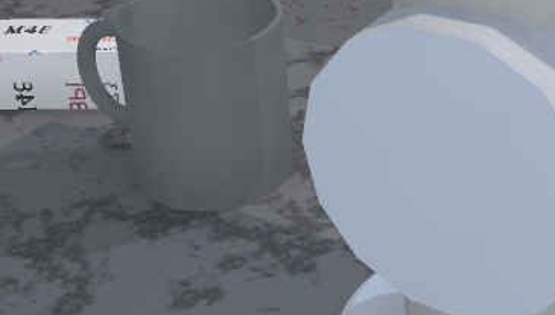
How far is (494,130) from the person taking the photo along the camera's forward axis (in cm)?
33.2

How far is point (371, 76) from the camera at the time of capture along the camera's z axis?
0.35 meters

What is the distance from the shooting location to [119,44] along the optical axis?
575mm

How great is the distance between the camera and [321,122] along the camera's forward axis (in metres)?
0.37

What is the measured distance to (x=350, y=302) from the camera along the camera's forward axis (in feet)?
1.56

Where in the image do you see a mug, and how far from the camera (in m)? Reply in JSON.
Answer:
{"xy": [199, 98], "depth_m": 0.563}

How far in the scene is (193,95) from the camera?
22.15 inches

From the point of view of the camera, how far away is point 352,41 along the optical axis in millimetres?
350
